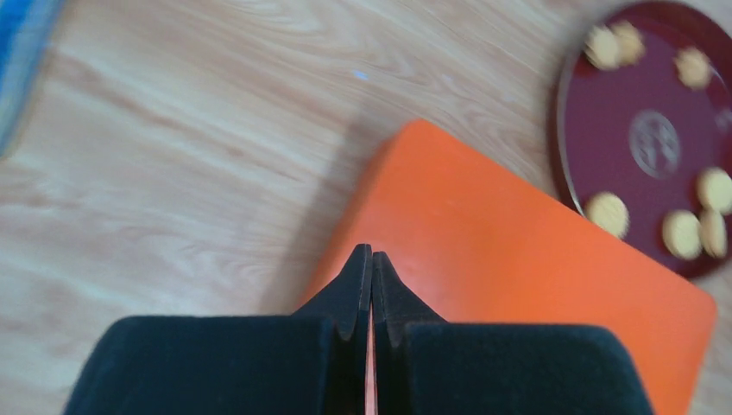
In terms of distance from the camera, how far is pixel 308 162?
29.9 cm

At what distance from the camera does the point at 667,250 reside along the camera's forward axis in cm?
39.8

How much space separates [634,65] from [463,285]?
333mm

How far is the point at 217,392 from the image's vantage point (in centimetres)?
3.0

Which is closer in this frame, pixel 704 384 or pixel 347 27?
pixel 347 27

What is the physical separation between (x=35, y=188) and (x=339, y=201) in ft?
0.684

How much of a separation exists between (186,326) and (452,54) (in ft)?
1.160

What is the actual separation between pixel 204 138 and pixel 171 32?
0.270ft

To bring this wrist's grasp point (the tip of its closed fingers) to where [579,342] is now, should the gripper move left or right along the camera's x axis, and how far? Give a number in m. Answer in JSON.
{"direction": "right", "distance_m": 0.019}

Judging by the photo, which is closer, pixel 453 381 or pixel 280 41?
pixel 453 381

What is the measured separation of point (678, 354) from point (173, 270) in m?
0.408

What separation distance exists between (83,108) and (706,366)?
2.104 feet

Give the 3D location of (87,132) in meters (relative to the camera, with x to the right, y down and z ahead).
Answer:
(-0.200, -0.055, 0.258)

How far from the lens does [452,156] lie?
259mm

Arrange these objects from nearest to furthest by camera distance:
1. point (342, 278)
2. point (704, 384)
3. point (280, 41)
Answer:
point (342, 278) < point (280, 41) < point (704, 384)

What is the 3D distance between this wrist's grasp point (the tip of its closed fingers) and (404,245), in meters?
0.101

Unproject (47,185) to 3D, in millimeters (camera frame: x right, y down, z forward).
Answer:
(-221, -18, 250)

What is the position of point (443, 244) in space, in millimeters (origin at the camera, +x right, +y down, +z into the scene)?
(48, 22, 255)

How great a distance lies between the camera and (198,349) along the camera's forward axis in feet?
0.107

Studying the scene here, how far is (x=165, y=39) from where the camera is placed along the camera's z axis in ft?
0.898

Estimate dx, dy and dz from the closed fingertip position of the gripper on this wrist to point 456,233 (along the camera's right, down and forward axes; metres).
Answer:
(0.059, -0.003, 0.109)

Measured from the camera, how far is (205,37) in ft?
0.924

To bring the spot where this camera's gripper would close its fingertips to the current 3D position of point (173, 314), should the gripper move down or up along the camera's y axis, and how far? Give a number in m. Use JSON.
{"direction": "down", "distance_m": 0.056}

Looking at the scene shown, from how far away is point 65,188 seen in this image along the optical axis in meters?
0.253

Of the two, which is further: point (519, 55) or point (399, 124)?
point (519, 55)

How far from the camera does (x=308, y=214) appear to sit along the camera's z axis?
0.977 feet

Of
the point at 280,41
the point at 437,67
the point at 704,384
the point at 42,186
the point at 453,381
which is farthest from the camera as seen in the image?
the point at 704,384
